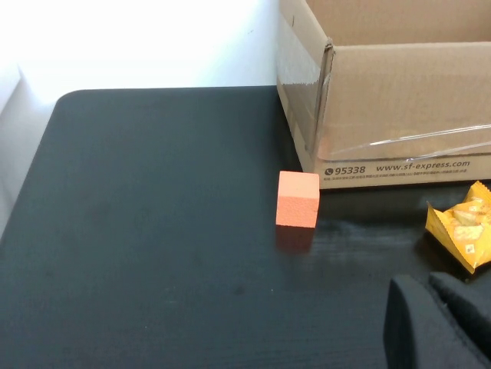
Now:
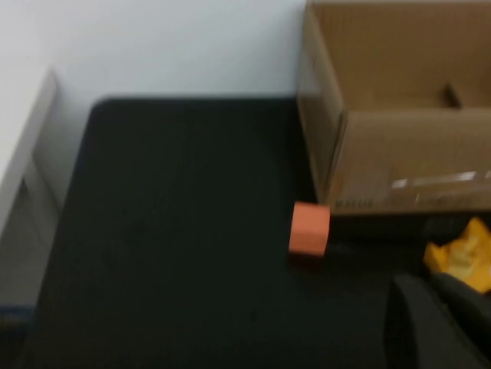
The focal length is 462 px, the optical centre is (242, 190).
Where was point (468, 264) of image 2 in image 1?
[476, 223]
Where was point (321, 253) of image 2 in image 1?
[313, 224]
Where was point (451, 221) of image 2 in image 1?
[451, 188]
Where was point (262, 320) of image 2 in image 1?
[249, 293]
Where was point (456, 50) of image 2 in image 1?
[437, 28]
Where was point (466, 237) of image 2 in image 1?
[469, 200]
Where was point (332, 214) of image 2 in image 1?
[321, 186]
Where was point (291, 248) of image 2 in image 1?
[278, 220]
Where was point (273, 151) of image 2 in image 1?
[253, 132]
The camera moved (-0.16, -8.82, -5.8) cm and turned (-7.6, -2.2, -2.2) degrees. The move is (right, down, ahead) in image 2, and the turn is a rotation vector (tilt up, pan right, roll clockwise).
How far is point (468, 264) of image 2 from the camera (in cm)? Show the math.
In image 1: (476, 223)
Lens distortion: small
Corrected for the turn = (476, 223) rotated by (7.6, 2.2, 2.2) degrees = (498, 171)
Disparity in y = 171 - 264 = -93 px
Pixels from centre = 171 - 190 = -19 px
Depth = (focal length × move down - pixels from centre × move ahead) / disparity = (462 × (-8.82) - (-19) × (-5.8)) / (-93) = (-4074.84 - 110.2) / (-93) = -4185.04 / (-93) = 45.0 cm
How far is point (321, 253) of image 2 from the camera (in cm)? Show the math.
In image 1: (313, 224)
Lens distortion: small
Corrected for the turn = (313, 224) rotated by (7.6, 2.2, 2.2) degrees = (331, 166)
Disparity in y = 166 - 253 = -87 px
Pixels from centre = 166 - 190 = -24 px
Depth = (focal length × move down - pixels from centre × move ahead) / disparity = (462 × (-8.82) - (-24) × (-5.8)) / (-87) = (-4074.84 - 139.2) / (-87) = -4214.04 / (-87) = 48.4 cm
